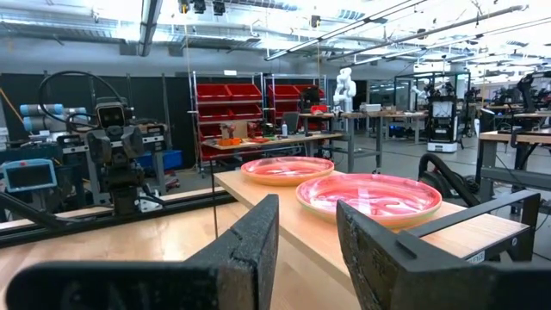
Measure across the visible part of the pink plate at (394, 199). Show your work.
Physical size ≈ 14.6 cm
Edges: (296, 190), (438, 207)
Apparent size = √((438 - 296)² + (207 - 190)²) = 143 px
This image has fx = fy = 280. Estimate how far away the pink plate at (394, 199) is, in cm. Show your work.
Distance = focal length × physical size / apparent size = 280 × 14.6 / 143 = 28.6 cm
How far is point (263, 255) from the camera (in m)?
0.069
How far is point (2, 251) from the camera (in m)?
0.552
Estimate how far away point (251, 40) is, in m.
4.891
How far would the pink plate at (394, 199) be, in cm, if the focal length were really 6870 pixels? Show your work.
Distance = focal length × physical size / apparent size = 6870 × 14.6 / 143 = 701.4 cm
